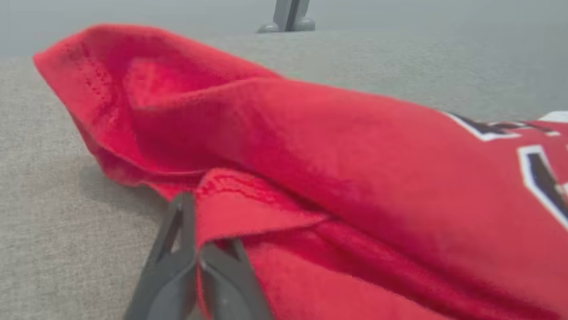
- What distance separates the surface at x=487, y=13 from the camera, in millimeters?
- I'd estimate 839 millimeters.
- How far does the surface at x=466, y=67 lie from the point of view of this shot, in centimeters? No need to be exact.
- The surface at x=466, y=67 sits about 34 centimeters away.
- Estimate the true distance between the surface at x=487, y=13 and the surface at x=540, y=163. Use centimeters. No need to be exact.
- 83 centimeters or so.
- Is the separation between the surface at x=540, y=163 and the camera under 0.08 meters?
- no
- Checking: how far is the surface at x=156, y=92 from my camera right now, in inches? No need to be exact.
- That's 5 inches.
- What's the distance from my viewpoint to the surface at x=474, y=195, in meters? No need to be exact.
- Roughly 0.11 meters.
